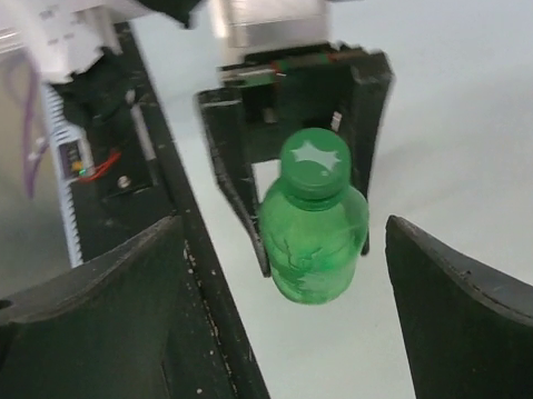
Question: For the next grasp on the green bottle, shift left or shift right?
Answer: Easy: right.

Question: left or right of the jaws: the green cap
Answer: Right, as far as I can tell.

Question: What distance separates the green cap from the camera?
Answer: It's 176 millimetres away.

